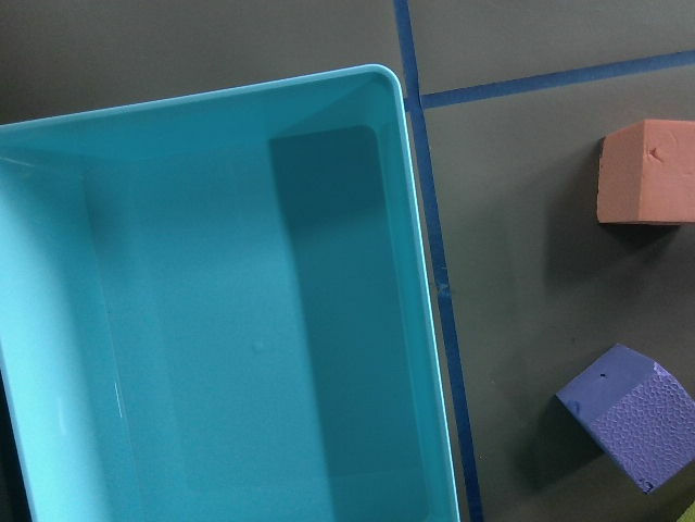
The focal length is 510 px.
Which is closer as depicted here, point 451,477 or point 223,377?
point 451,477

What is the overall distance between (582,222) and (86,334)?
367 millimetres

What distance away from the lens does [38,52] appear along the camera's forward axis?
1.203 ft

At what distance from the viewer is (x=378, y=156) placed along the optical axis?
0.36 metres

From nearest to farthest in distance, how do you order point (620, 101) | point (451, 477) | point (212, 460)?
point (451, 477), point (620, 101), point (212, 460)

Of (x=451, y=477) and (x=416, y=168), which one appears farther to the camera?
(x=416, y=168)

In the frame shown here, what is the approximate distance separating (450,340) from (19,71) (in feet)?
1.23

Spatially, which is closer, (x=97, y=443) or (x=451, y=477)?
(x=451, y=477)

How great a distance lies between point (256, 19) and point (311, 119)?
95 mm

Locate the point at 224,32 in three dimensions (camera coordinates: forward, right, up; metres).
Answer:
(0.362, -0.089, 0.166)

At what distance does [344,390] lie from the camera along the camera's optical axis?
37.8 centimetres

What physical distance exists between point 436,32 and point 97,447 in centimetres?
38.6

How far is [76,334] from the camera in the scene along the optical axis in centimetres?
35.6

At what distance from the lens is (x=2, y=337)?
0.963 ft

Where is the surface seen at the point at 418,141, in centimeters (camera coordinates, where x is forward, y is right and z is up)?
(36.5, 5.1, 8.8)

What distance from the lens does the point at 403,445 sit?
1.247 ft

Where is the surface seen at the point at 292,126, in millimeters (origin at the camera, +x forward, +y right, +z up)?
(341, -37, 93)

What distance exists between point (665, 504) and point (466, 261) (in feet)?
0.79

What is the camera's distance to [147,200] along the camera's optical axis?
37.1cm

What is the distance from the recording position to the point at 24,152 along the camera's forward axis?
30.4 cm

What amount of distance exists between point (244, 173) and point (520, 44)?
217 mm

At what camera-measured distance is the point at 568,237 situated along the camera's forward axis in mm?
367

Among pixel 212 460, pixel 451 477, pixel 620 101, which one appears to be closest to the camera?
pixel 451 477
